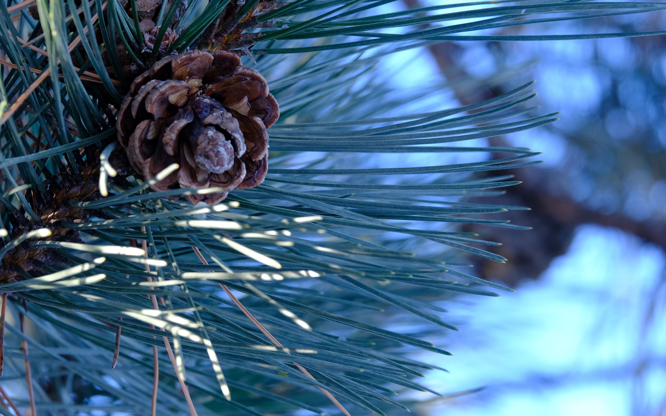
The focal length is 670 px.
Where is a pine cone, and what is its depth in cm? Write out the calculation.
Location: (199, 122)
Edge pixels: (119, 112), (267, 134)
Size in pixels = sqrt((267 - 119)^2 + (134 - 112)^2) = 150 px
True size ≈ 4.5 cm
Distance = focal length * true size / size in pixels = 670 * 4.5 / 150 = 20.1 cm
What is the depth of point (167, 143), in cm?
19.4
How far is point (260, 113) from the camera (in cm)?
21.2
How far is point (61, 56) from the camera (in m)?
0.174
